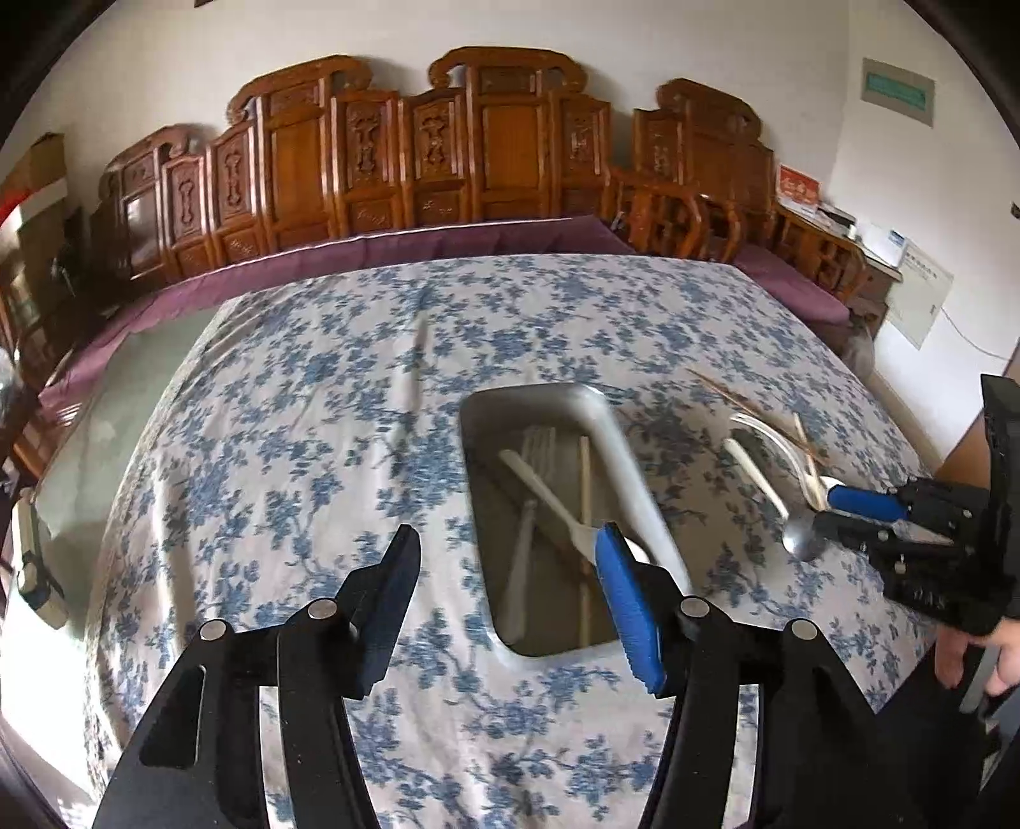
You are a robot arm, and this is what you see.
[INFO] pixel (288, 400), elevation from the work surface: 0 cm.
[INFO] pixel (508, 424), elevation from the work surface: 2 cm.
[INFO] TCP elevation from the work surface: 14 cm.
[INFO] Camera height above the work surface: 26 cm.
